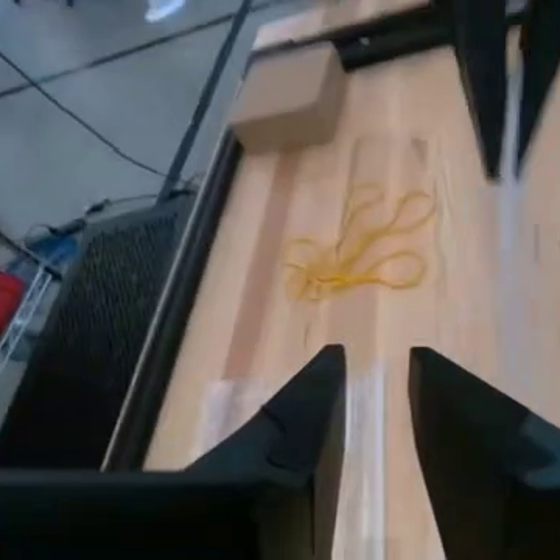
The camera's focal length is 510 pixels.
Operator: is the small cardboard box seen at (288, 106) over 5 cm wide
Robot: Yes
